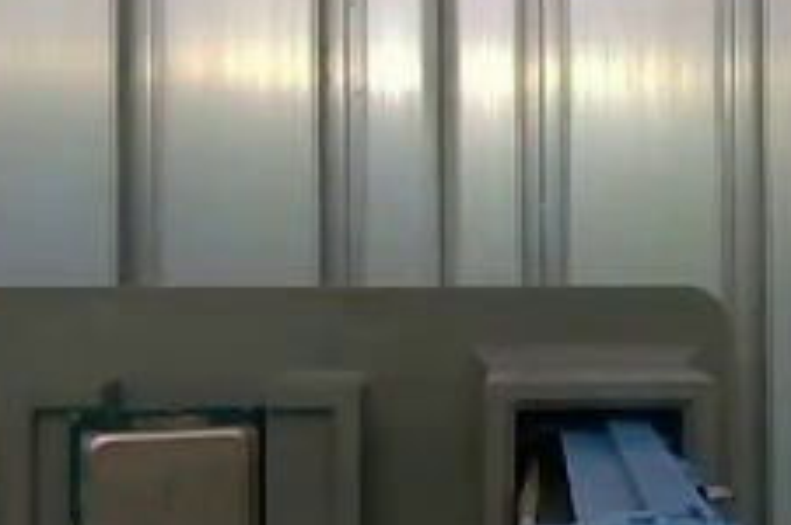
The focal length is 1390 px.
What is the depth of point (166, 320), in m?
0.27
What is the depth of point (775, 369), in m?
0.28
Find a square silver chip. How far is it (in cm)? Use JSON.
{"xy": [166, 502], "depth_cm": 25.6}
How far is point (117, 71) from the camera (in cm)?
27.6
